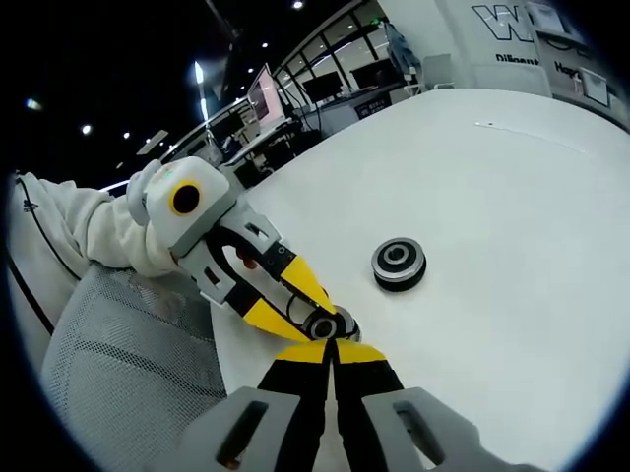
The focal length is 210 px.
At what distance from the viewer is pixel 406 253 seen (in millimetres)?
149

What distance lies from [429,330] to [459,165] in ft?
0.746

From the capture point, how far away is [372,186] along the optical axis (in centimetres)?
28.3

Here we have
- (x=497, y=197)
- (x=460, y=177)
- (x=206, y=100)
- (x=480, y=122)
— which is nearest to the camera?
(x=497, y=197)

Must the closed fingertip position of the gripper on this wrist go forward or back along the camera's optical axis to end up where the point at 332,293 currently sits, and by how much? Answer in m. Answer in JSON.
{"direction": "forward", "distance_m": 0.056}

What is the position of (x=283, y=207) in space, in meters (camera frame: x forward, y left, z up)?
(0.367, 0.071, 0.061)

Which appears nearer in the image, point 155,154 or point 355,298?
point 355,298

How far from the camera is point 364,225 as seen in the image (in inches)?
9.01

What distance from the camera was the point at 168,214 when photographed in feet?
0.409

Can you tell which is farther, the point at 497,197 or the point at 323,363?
the point at 497,197

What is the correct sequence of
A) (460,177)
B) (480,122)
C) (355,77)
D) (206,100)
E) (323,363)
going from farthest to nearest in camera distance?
(206,100) → (355,77) → (480,122) → (460,177) → (323,363)

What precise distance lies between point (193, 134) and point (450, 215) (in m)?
5.660

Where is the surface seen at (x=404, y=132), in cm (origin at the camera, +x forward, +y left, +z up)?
(39.9, -18.1, 24.8)

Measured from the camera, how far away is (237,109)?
4.028 metres

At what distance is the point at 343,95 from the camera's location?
206.3 centimetres

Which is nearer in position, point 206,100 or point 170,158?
point 206,100

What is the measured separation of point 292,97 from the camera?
3.716 metres

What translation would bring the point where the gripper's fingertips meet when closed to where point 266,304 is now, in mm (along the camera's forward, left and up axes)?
(10, 43, 19)

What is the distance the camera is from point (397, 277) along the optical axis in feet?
0.465

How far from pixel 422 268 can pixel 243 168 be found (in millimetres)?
3739

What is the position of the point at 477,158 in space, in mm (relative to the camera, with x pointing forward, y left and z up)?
(218, -218, 118)

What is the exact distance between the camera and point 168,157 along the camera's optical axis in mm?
3893

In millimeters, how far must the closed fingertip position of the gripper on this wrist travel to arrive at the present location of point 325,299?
27

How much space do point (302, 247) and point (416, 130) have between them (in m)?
0.367

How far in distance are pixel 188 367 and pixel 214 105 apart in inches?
214.11

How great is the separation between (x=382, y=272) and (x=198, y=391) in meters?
0.261

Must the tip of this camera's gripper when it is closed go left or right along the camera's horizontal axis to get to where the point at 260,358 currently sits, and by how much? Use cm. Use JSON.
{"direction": "left", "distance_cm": 6.1}
